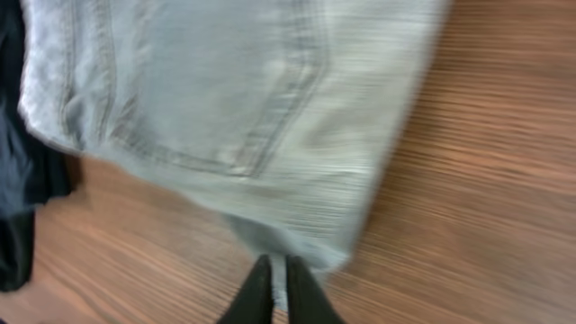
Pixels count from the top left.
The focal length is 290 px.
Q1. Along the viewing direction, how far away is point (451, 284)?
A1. 16.7cm

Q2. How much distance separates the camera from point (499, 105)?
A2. 14.2cm

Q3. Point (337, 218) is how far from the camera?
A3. 15.4cm

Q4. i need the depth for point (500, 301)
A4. 15.8cm

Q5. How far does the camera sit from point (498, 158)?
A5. 14.6cm

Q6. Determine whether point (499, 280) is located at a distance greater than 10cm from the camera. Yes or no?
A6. yes

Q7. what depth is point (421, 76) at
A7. 15.5cm

